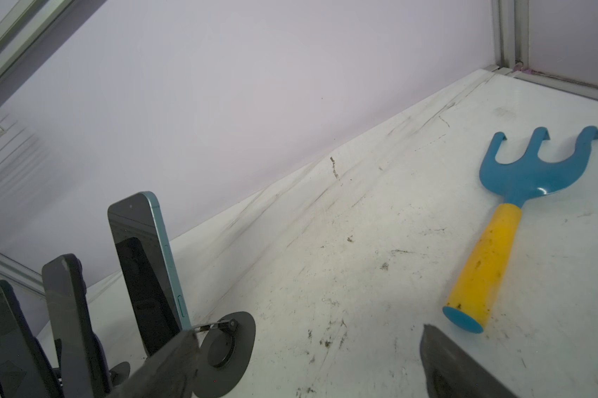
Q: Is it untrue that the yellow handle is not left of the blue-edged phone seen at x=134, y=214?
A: No
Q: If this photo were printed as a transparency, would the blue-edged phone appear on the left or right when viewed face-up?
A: Left
